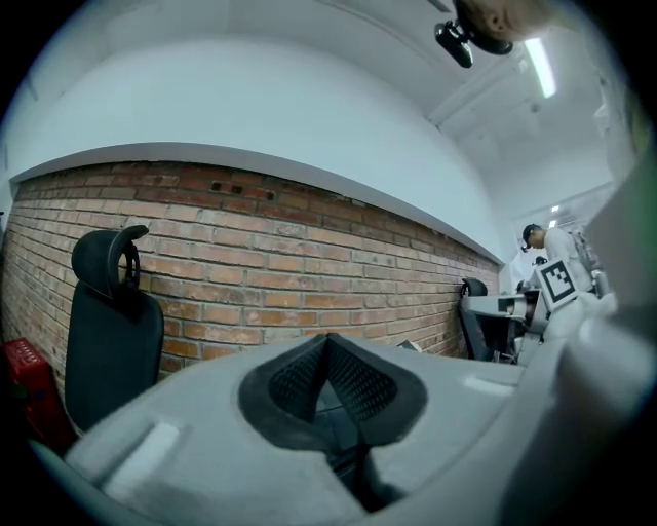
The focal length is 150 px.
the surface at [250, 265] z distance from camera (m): 0.45
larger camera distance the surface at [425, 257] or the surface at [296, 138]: surface at [425, 257]
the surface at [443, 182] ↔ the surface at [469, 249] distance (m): 0.73
